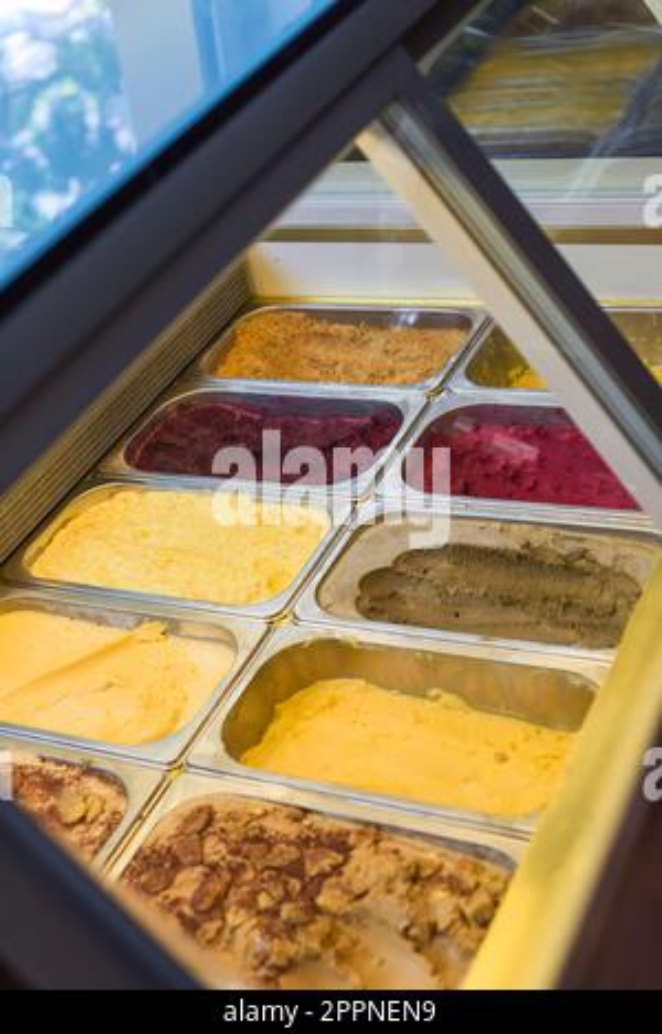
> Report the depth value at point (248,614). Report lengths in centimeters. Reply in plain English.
It's about 178 cm away.
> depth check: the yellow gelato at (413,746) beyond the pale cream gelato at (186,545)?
no
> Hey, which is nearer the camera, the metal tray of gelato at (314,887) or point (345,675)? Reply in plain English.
The closer one is the metal tray of gelato at (314,887).
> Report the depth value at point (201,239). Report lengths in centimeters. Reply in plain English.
The camera is 111 cm from point (201,239).
